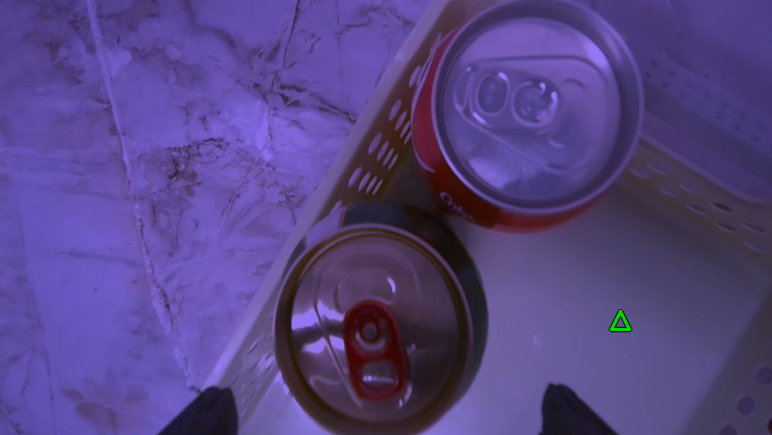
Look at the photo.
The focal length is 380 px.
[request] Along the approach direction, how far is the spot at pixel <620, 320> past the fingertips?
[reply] Approx. 3.5 inches.
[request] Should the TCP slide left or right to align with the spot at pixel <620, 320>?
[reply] Right.
